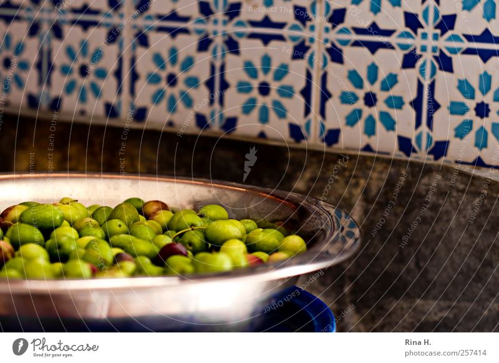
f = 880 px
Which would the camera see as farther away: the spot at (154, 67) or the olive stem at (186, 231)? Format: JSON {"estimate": "spot at (154, 67)"}
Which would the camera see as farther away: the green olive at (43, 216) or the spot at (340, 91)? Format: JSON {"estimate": "spot at (340, 91)"}
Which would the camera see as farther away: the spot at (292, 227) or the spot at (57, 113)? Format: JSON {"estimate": "spot at (57, 113)"}
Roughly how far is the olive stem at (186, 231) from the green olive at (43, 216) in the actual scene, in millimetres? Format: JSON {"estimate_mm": 85}
